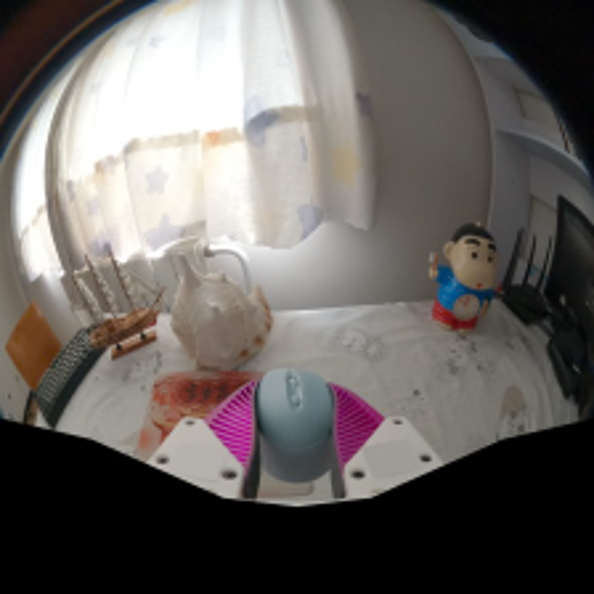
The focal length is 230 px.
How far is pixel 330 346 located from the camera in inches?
16.36

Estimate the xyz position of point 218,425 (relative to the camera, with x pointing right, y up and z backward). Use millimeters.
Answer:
(-36, -60, -91)

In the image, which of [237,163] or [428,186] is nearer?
[237,163]

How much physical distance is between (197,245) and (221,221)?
0.384 feet

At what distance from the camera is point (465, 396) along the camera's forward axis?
281 mm

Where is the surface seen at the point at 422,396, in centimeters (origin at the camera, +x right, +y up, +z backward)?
(19.9, -15.9, -30.3)

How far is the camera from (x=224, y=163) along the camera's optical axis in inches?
17.89

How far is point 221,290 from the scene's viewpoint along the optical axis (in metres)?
0.36

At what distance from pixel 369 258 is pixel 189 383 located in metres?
0.58

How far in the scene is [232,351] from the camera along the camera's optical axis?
0.36m

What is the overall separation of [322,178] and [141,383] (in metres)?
0.62

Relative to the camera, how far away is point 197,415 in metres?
0.30

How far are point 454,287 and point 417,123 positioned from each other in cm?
46.3

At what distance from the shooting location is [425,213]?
57.9 cm

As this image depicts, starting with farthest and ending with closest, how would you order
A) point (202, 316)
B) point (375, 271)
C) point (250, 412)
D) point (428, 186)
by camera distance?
1. point (375, 271)
2. point (428, 186)
3. point (202, 316)
4. point (250, 412)

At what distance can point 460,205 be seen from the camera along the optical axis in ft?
1.79

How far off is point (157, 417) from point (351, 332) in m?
0.39

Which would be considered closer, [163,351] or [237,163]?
[163,351]

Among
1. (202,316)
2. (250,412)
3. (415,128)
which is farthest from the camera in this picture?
(415,128)

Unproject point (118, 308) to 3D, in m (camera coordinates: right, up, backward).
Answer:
(-0.355, -0.025, -0.356)

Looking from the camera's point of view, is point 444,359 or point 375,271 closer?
point 444,359

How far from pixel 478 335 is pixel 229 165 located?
2.223ft

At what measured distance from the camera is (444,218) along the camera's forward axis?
1.901 feet
